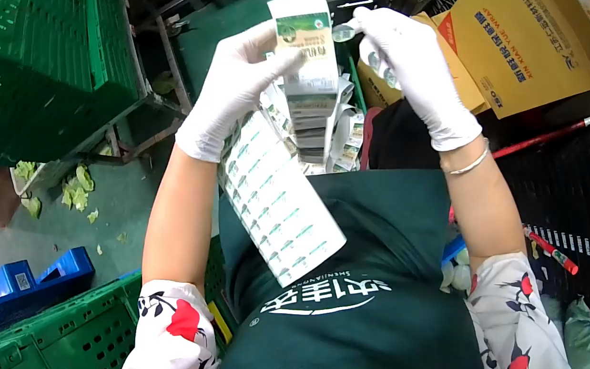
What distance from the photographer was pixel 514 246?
0.28m

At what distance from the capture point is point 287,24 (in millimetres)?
258

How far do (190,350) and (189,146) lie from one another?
19.5cm

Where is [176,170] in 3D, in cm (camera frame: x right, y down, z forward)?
(-12.5, -1.6, 29.5)

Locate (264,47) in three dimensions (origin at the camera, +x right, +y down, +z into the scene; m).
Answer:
(-0.031, -0.138, 0.272)

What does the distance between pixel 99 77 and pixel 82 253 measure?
113.2cm

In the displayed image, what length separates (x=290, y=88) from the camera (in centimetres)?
29.4

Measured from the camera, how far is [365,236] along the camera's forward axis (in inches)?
19.99

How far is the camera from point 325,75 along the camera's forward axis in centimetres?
28.9

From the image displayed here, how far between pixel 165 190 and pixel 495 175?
0.36 metres

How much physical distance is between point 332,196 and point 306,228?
10.10 inches

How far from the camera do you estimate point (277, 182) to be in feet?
0.95

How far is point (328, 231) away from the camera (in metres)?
0.28

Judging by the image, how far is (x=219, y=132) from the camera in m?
0.28

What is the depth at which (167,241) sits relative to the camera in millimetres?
305

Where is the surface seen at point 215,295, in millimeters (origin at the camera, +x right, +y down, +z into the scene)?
(-208, 289, 707)
